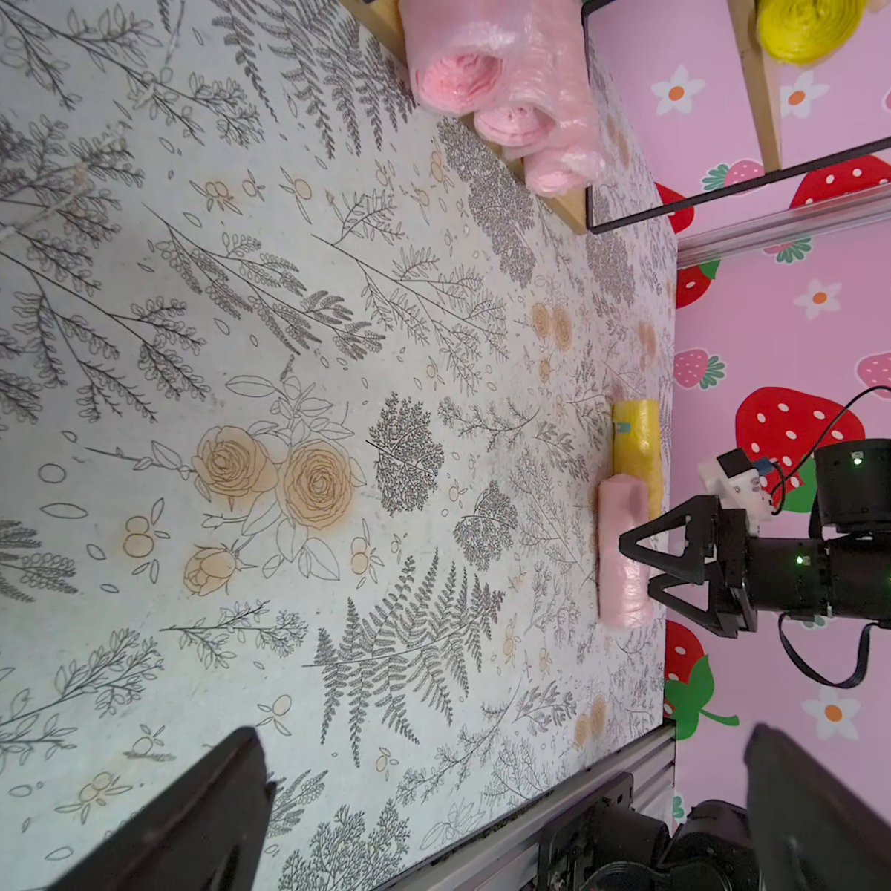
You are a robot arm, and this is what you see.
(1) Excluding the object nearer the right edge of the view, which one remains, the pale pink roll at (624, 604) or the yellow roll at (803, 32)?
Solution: the pale pink roll
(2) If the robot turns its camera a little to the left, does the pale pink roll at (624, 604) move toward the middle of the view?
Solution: no
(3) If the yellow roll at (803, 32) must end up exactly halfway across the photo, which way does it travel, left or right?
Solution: left
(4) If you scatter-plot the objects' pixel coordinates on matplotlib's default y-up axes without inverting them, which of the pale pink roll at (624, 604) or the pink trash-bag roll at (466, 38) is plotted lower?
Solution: the pink trash-bag roll
